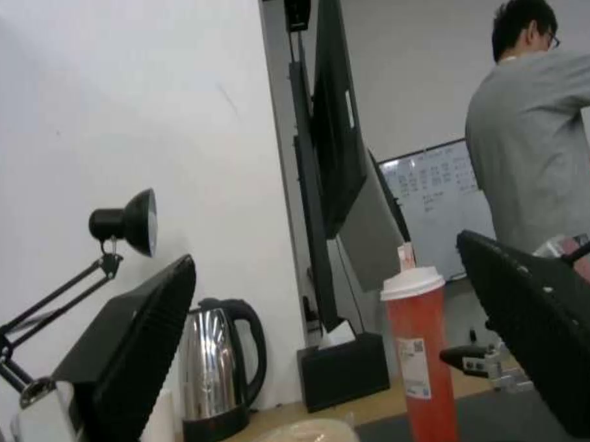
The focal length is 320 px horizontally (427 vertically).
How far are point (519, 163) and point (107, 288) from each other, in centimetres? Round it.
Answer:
144 cm.
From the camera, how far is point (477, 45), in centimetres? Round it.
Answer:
337 cm.
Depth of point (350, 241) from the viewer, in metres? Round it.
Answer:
2.09 m.
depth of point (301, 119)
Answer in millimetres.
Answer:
1063 mm.
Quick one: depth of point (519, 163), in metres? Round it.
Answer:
1.18 m.
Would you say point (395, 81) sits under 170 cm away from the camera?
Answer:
No.
